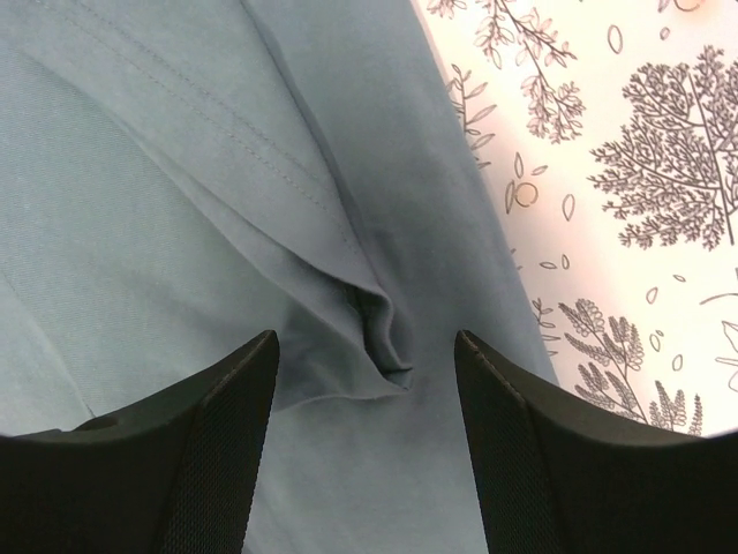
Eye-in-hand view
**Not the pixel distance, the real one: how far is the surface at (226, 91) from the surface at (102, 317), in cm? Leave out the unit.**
9.1

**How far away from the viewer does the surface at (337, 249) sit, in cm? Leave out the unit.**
14.4

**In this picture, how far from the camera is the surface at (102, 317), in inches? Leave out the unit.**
6.4

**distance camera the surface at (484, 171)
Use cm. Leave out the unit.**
14.7

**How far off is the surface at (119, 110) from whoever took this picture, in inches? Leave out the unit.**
5.8

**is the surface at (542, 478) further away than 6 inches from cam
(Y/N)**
N

